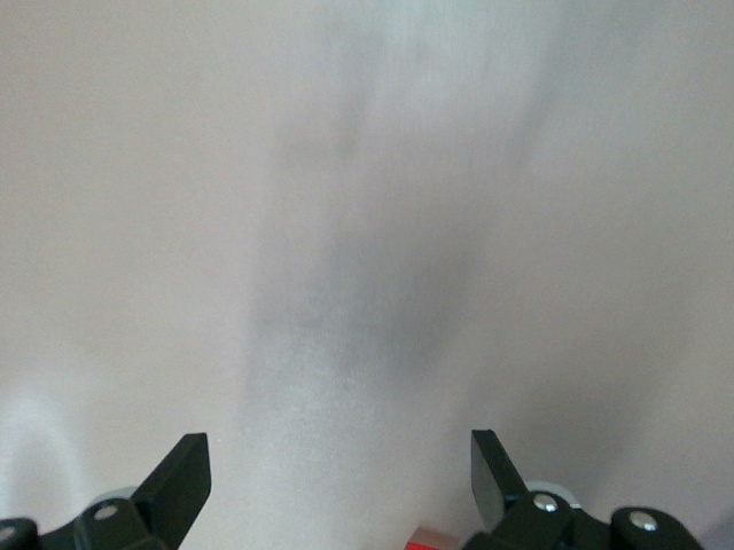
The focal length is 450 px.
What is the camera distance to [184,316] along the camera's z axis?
0.309m

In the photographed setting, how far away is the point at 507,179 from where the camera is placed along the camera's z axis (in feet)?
0.852

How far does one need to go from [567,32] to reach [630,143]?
0.071 metres

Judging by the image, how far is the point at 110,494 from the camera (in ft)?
1.230

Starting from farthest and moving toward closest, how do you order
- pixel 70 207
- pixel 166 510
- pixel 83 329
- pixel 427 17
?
pixel 83 329 → pixel 70 207 → pixel 427 17 → pixel 166 510

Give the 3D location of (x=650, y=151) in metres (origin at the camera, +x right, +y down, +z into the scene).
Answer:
(0.159, -0.071, 0.249)

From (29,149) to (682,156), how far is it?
386 millimetres

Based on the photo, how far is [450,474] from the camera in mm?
346

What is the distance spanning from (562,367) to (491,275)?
86 millimetres

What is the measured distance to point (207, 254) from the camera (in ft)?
0.952

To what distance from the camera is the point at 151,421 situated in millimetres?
345

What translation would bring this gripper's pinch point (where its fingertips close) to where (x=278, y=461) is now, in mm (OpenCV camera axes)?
(-62, 88, 189)

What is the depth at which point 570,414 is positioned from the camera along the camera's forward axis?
31.7 centimetres

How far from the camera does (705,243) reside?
26.5cm

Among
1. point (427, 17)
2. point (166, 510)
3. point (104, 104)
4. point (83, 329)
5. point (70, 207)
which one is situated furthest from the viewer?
point (83, 329)

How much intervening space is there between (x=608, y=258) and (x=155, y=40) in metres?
0.294

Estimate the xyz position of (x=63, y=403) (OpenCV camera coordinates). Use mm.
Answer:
(-239, 99, 343)

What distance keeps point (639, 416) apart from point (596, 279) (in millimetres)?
116

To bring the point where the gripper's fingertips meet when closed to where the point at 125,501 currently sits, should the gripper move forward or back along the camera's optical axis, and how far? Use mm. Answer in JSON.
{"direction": "back", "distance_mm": 55}

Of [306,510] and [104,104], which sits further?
[306,510]

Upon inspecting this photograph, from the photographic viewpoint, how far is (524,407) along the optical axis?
0.318 metres

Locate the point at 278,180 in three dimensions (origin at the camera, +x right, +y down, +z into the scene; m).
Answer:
(-0.056, -0.058, 0.269)

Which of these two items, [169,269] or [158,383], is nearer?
[169,269]

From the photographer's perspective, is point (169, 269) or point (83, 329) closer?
point (169, 269)

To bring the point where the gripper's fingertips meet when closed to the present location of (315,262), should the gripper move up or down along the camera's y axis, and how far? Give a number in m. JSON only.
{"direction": "up", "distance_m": 0.069}

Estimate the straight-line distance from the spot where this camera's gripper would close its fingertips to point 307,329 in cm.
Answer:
14.8

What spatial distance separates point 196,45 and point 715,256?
1.077 ft
